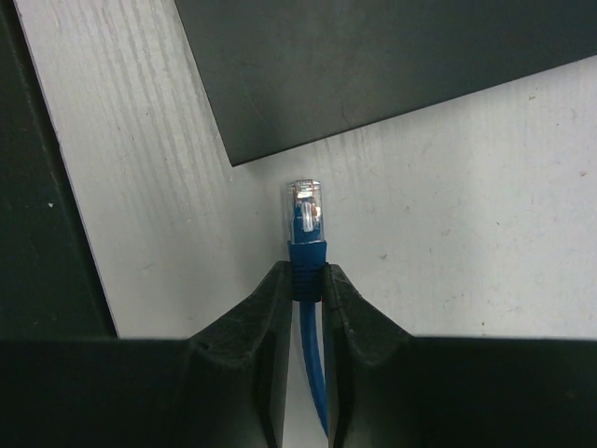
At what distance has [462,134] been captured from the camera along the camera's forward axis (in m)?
0.152

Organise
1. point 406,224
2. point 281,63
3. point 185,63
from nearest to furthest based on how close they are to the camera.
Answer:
point 281,63
point 185,63
point 406,224

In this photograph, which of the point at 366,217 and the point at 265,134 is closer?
the point at 265,134

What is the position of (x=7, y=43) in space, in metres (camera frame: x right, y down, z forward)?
(-0.093, -0.058, 0.132)

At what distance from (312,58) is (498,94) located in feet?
0.257

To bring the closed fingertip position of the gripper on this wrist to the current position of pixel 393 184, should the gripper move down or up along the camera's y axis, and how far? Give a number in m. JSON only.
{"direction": "up", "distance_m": 0.033}

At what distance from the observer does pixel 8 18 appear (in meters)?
0.131

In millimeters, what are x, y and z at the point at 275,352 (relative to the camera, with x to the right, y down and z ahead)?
(-5, 26, 83)

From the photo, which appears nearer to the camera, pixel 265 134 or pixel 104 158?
pixel 265 134

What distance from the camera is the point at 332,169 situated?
0.151 meters

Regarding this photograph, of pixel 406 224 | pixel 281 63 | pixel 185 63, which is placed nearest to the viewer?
pixel 281 63

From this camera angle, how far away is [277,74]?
0.388 feet

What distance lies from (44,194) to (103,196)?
0.020 metres

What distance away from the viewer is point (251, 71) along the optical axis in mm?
118

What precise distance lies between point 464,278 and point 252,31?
124 millimetres

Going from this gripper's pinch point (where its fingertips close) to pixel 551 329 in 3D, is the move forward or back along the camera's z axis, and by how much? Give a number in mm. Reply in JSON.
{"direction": "forward", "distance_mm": 26}

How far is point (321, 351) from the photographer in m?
0.163

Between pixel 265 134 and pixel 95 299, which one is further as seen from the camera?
pixel 95 299

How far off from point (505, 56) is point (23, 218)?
170 millimetres

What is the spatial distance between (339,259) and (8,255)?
121mm

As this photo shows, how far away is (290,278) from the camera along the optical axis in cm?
13.3

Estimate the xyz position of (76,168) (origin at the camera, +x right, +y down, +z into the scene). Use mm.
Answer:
(-77, -19, 143)

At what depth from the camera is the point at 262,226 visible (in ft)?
0.504

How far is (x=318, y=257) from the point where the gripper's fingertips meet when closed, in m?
0.010

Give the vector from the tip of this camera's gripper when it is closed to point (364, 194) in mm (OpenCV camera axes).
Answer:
(22, -29, 5)

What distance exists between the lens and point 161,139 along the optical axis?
5.64 inches

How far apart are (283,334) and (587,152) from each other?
0.471ft
